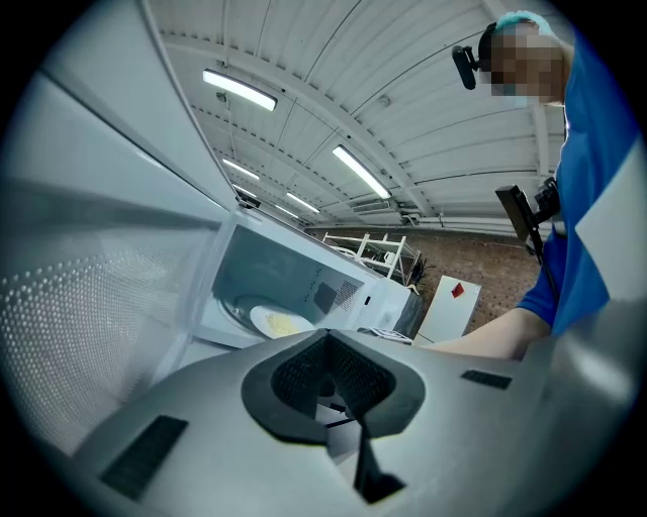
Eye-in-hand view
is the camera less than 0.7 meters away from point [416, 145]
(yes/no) No
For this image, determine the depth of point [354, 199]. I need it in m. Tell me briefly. 3.57 meters, roughly.
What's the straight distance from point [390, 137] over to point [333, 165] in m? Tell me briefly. Roughly 1.39 meters in a straight line.
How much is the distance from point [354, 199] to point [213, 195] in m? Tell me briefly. About 3.83 meters, straight-line.
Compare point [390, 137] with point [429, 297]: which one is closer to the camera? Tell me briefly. Point [390, 137], I think.
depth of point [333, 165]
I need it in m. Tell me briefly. Roughly 2.81 meters from the viewpoint.
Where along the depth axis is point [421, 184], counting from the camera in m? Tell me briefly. Roughly 2.13 meters.
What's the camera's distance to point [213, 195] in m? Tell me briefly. I'd estimate 0.09 meters.
